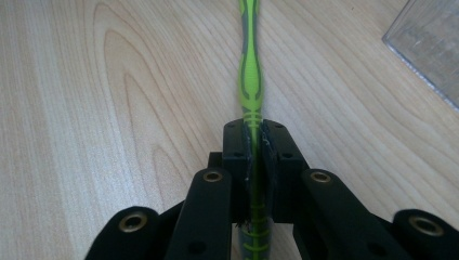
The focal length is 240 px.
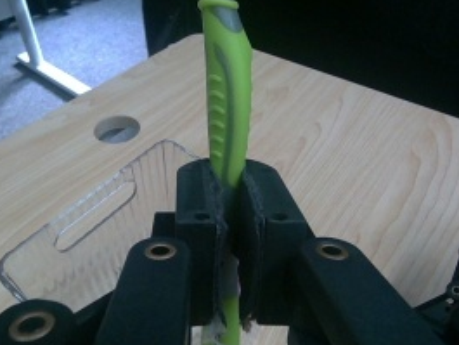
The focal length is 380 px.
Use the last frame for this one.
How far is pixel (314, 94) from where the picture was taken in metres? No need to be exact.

0.47

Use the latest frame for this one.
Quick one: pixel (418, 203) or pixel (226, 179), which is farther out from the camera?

pixel (418, 203)

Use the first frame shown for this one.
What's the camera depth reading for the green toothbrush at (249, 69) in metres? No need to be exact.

0.10

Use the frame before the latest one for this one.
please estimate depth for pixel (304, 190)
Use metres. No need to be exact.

0.07

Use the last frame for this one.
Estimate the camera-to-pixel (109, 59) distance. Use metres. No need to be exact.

1.70

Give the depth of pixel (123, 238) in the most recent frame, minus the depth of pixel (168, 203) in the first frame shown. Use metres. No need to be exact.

0.11

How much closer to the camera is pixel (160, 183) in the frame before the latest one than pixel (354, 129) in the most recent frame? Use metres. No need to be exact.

0.32

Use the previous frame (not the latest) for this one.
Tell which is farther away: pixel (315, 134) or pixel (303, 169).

pixel (315, 134)

